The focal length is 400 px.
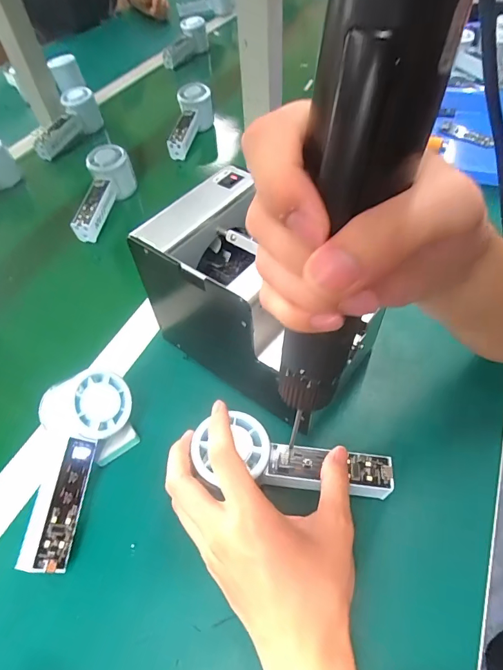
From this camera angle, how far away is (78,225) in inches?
20.95

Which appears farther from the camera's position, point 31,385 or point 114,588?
point 31,385

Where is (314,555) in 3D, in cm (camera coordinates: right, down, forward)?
(3.8, 13.2, 23.9)

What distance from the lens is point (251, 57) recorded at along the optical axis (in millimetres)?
473

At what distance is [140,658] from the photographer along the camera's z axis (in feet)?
0.882

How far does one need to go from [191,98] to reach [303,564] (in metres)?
0.719

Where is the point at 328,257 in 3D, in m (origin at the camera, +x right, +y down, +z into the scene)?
(0.024, -0.024, 0.123)

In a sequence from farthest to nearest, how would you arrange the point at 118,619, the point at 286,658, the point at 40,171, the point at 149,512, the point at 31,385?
the point at 40,171, the point at 31,385, the point at 149,512, the point at 118,619, the point at 286,658

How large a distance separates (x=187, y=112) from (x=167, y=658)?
0.746 m

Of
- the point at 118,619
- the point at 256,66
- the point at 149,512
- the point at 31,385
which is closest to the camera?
the point at 118,619

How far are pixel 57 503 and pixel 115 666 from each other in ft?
0.378

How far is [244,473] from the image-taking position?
0.252 m

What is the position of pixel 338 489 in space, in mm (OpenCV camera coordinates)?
(60, 106, 273)

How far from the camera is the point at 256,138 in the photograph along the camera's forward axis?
0.134 metres

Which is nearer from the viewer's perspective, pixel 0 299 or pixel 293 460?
pixel 293 460

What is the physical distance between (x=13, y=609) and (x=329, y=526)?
244 millimetres

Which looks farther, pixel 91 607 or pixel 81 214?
pixel 81 214

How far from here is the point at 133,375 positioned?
0.402 metres

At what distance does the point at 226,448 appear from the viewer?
10.10 inches

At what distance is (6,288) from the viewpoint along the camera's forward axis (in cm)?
53.0

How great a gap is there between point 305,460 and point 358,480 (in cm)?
4.1

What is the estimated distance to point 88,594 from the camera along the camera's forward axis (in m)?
0.294

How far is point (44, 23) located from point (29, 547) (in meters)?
1.347
